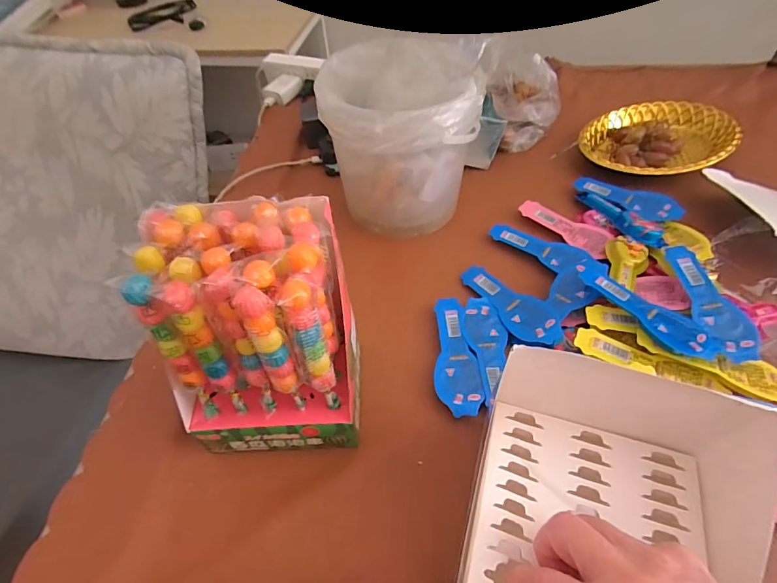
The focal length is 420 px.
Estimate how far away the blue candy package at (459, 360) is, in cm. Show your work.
Edge pixels: (441, 299), (465, 417)
Actual size ≈ 11.6 cm
Size in the image = √((465 − 441)² + (417 − 299)²) = 120 px
Depth = focal length × actual size ÷ size in the image = 420 × 11.6 ÷ 120 = 40.6 cm
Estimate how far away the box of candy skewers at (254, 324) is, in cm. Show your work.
Edge pixels: (238, 200), (238, 451)
Actual size ≈ 18.9 cm
Size in the image = 451 − 200 = 251 px
Depth = focal length × actual size ÷ size in the image = 420 × 18.9 ÷ 251 = 31.6 cm
